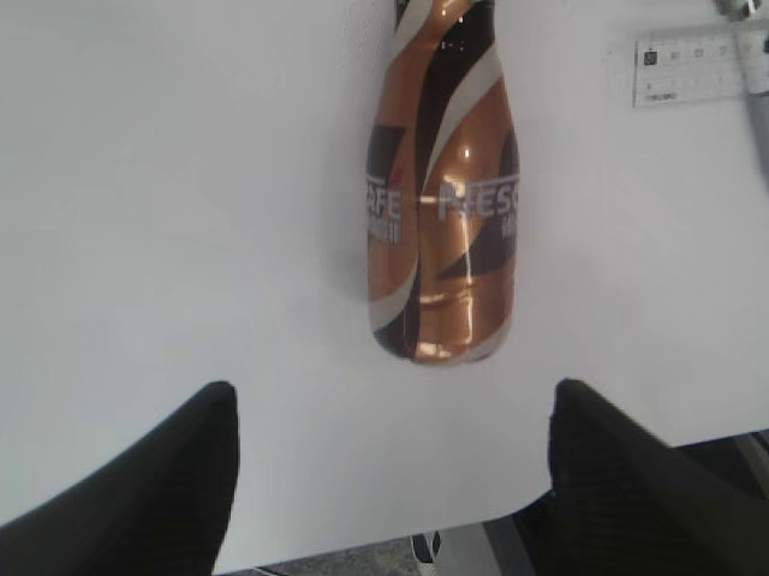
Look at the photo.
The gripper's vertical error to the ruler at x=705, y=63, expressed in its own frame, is 6.4 cm up.
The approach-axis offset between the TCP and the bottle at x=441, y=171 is 9.5 cm.
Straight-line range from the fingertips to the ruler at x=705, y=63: 21.3 cm.
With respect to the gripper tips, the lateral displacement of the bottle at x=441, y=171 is 1.6 cm right.
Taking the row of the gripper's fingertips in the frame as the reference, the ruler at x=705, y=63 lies above it.
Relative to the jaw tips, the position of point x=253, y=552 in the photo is lower.
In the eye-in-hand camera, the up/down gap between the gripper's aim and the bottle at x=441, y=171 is 3.3 cm up.
